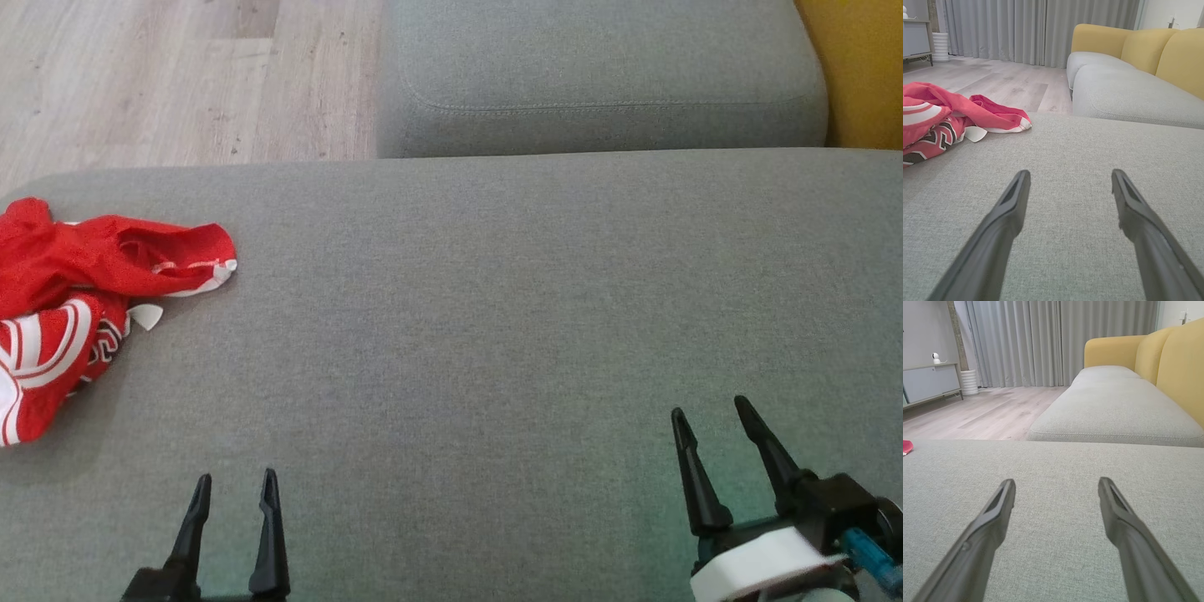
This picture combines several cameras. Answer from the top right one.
the point at (973, 145) camera range = 297 millimetres
measured depth of the point at (1042, 283) = 148 millimetres
estimated depth of the point at (1034, 22) = 3300 millimetres
the point at (1077, 155) depth (from camera) = 284 millimetres
estimated depth of the point at (977, 49) = 3565 millimetres
viewer distance to the point at (1182, 90) = 935 millimetres
the point at (1164, 139) z-depth = 354 millimetres
